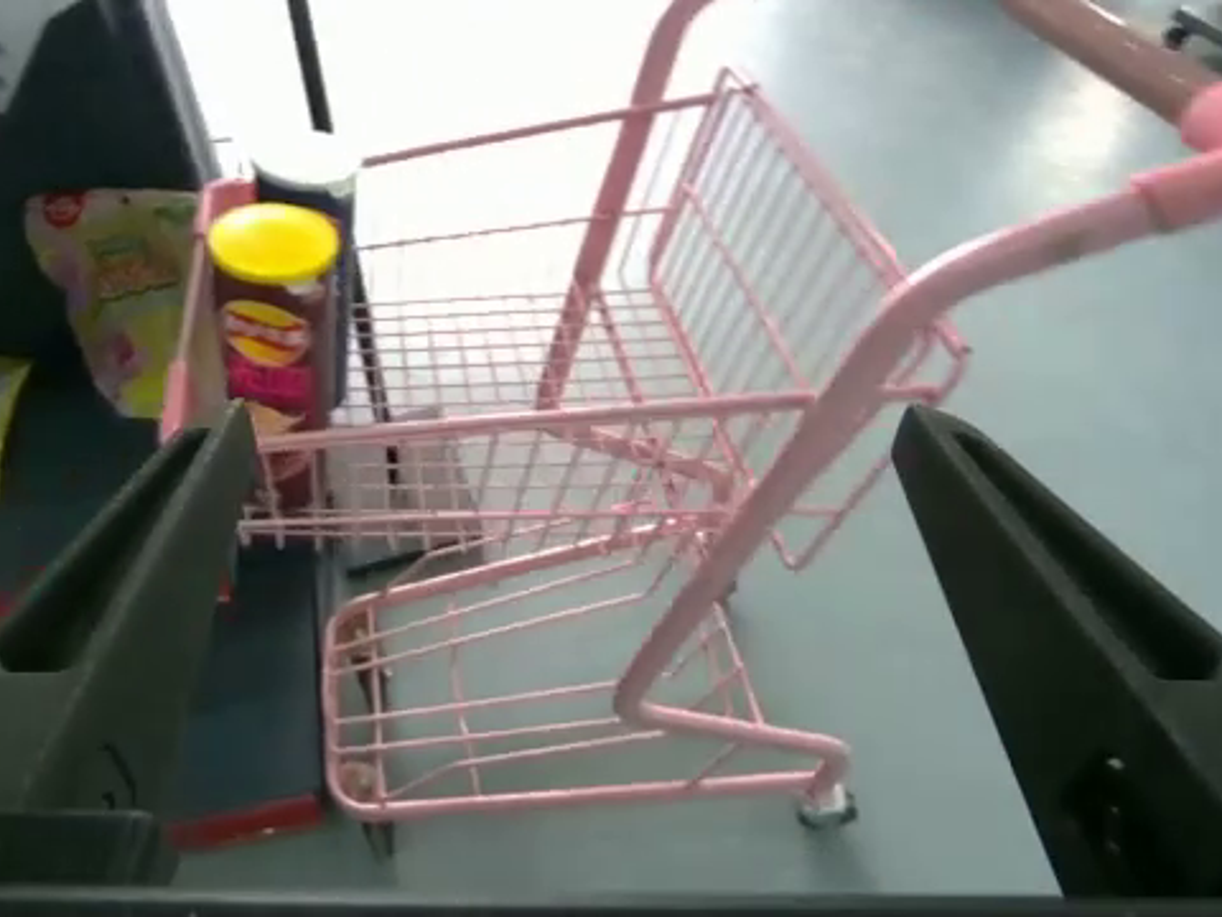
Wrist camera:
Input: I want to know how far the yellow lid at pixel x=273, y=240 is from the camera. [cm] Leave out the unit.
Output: 45.8
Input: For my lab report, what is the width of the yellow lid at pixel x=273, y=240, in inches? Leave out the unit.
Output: 2.7
